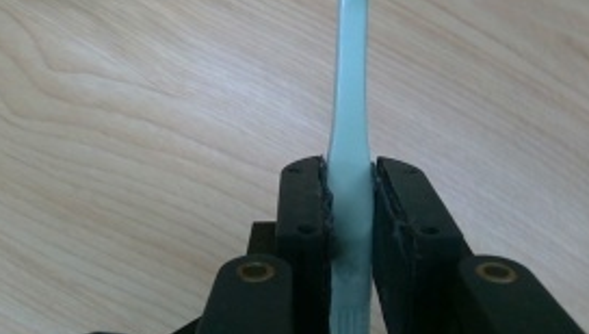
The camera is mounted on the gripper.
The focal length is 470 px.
### Range to the surface at <397, 92> (millimetres)?
Its depth is about 188 millimetres.

### Not the pixel distance, the real one: how far is the surface at <204, 74> from the surface at <529, 116> (millimetres)?
I'd say 132 millimetres.

### The surface at <265, 144> is how far from the camera (millimetres)?
It's about 191 millimetres away.

### Please tell me the depth of the surface at <109, 278> as seen from the camera. In millimetres, please.
It's about 189 millimetres away.

### Depth of the surface at <529, 116> from the viewer (millimetres)?
I'd estimate 180 millimetres.

### For this image, is the surface at <92, 163> less than 90 millimetres away from the camera? True or false?
False

### Need depth of the surface at <135, 239> from the camera. In millimetres, please.
Around 191 millimetres.

### is the surface at <204, 74> further away than 100 millimetres from cam
True or false?
True

